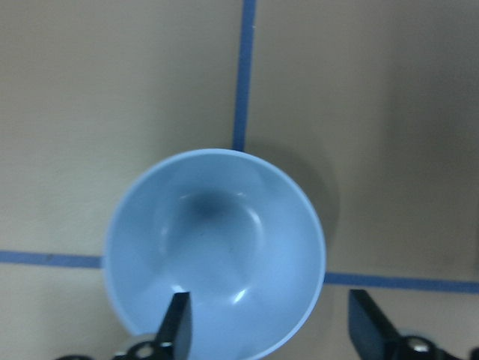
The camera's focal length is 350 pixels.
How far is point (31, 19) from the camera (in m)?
0.254
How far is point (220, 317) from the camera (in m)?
0.249
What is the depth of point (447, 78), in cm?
26.5
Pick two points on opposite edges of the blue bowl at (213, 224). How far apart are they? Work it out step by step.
Real span ≈ 13.6 cm
Opposite edges: (105, 254), (325, 254)
Apparent span = 325 - 105 = 220 px
